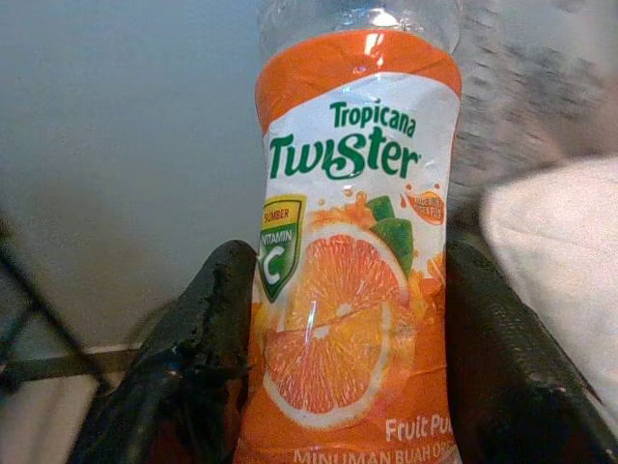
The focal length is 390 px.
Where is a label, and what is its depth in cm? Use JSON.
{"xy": [353, 280], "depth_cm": 7.3}
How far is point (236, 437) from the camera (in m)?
0.071
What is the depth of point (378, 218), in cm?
7.6
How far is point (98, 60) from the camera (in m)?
0.606
